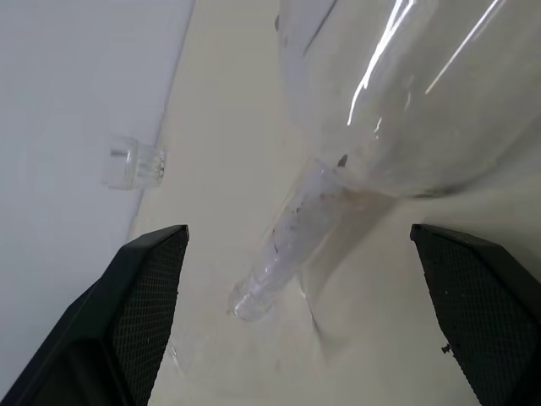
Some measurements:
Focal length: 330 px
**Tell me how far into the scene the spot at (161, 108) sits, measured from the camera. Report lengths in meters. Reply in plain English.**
I'd estimate 0.505 m.

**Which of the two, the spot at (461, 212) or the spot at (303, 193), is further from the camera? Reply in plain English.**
I think the spot at (303, 193).

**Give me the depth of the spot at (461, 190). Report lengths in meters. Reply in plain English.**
The depth is 0.074 m.

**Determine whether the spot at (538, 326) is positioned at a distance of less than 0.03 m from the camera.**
no

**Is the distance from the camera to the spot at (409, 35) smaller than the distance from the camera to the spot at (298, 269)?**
yes

